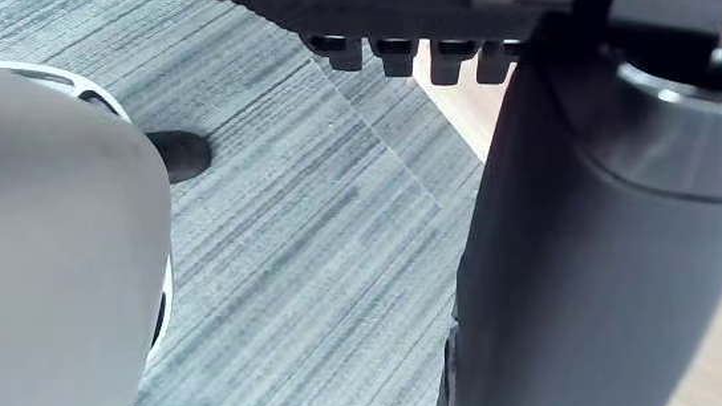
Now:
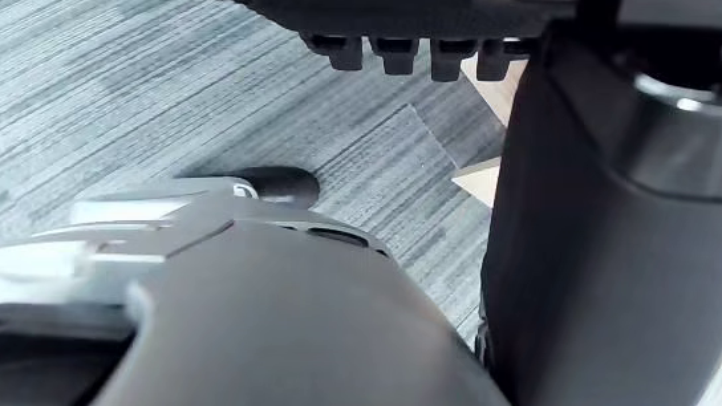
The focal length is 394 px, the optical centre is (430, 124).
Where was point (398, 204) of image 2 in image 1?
[305, 166]
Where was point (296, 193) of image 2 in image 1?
[188, 162]
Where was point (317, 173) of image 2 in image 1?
[210, 137]
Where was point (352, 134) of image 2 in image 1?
[248, 94]
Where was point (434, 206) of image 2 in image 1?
[345, 166]
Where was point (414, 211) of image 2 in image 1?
[324, 172]
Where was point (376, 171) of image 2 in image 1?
[278, 132]
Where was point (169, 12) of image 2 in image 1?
out of view
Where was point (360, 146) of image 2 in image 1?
[258, 106]
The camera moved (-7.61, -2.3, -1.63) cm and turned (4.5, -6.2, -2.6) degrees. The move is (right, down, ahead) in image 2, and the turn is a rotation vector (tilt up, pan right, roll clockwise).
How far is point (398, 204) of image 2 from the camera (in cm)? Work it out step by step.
Match in image 1: (305, 166)
Lens distortion: small
Corrected for the turn = (305, 166) rotated by (-4.5, 6.2, 2.6) degrees = (347, 191)
Shift in x = 347 − 398 = -51 px
Pixels from centre = 347 − 430 = -83 px
Depth = (focal length × move right − pixels from centre × move ahead) ÷ shift = (394 × (-7.61) − (-83) × (-1.63)) ÷ (-51) = (-2998.34 − 135.29) ÷ (-51) = -3133.63 ÷ (-51) = 61.4 cm
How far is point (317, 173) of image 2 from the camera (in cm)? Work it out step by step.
Match in image 1: (210, 137)
Lens distortion: small
Corrected for the turn = (210, 137) rotated by (-4.5, 6.2, 2.6) degrees = (261, 158)
Shift in x = 261 − 317 = -56 px
Pixels from centre = 261 − 430 = -169 px
Depth = (focal length × move right − pixels from centre × move ahead) ÷ shift = (394 × (-7.61) − (-169) × (-1.63)) ÷ (-56) = (-2998.34 − 275.47) ÷ (-56) = -3273.81 ÷ (-56) = 58.5 cm
